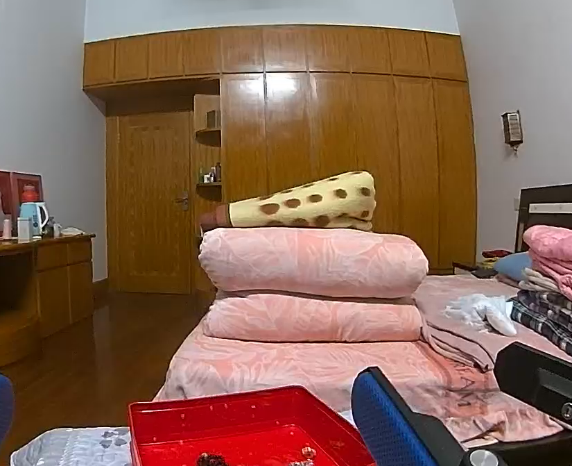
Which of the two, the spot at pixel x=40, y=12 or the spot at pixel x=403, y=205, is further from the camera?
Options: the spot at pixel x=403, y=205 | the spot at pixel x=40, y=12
the spot at pixel x=403, y=205
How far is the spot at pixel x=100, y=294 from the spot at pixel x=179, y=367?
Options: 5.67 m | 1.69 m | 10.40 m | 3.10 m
3.10 m
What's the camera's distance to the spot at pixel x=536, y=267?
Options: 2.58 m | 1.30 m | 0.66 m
1.30 m
